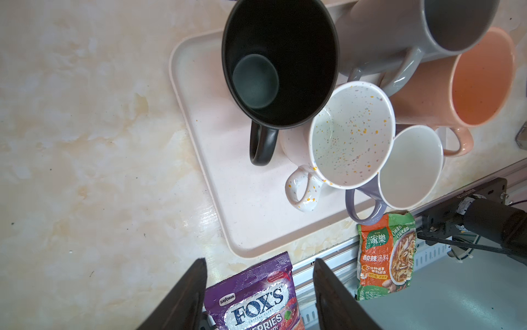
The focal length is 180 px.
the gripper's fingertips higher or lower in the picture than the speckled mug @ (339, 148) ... lower
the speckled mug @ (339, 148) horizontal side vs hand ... right
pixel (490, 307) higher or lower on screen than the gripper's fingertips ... lower
